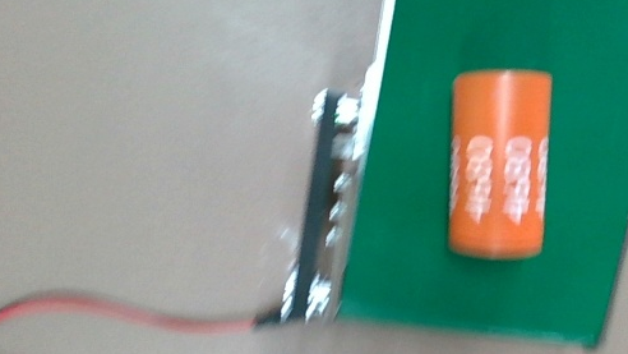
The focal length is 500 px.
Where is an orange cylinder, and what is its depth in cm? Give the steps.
Position in the image: (500, 128)
Edge pixels: (496, 259), (502, 71)
Span in the image = √((502 − 496)² + (259 − 71)²) = 188 px
True span ≈ 8.8 cm
Depth = focal length × true span ÷ span in the image = 500 × 8.8 ÷ 188 = 23.4 cm
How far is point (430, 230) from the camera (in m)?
0.259
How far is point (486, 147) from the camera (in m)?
0.231
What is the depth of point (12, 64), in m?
0.285
